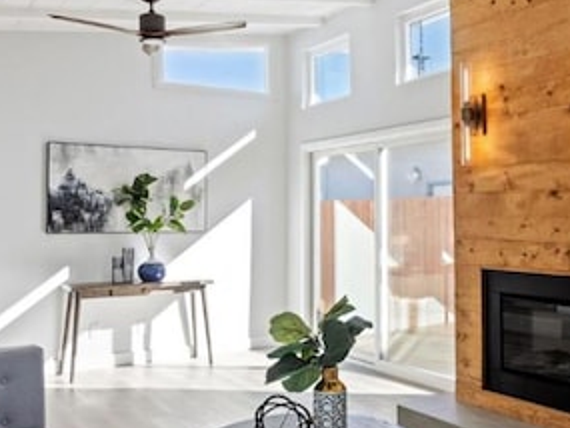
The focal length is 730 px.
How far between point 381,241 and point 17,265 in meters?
3.07

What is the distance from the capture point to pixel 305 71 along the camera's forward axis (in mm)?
7286

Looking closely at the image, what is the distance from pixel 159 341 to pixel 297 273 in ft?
4.77

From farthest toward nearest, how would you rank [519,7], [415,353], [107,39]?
[107,39]
[415,353]
[519,7]

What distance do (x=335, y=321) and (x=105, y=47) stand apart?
5.03 meters

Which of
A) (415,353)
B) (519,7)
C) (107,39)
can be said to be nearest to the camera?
(519,7)

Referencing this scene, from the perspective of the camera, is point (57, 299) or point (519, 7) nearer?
point (519, 7)

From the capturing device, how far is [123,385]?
19.9 feet

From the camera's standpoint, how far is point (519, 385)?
383 centimetres

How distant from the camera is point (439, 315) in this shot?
5.42m

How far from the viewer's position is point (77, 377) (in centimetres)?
642

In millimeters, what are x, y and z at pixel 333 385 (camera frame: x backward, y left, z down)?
(-2502, -169, 584)

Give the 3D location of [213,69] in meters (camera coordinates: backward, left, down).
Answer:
(-7.31, 0.68, -1.42)

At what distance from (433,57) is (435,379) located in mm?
2480

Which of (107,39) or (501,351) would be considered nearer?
(501,351)

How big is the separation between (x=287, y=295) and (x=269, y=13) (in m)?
2.79

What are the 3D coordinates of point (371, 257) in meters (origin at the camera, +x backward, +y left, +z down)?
(-6.31, -0.76, 0.37)

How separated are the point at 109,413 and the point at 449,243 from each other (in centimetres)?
264

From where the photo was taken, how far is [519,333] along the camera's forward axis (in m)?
3.89

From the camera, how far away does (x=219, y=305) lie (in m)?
7.28

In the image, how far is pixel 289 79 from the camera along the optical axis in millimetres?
7527

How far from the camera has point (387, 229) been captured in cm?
605

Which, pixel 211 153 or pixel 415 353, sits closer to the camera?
pixel 415 353
